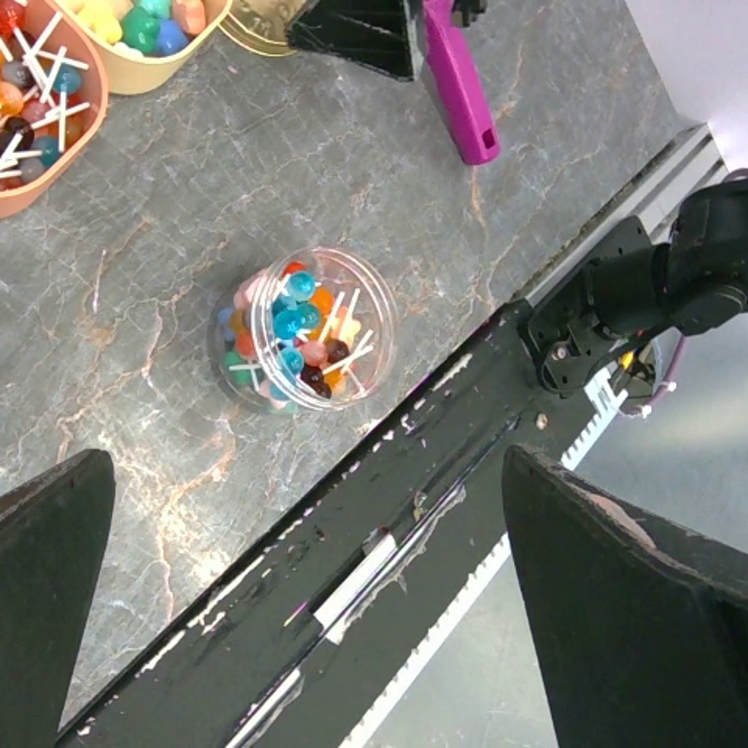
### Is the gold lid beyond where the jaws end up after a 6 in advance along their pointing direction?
yep

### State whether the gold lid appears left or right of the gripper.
left

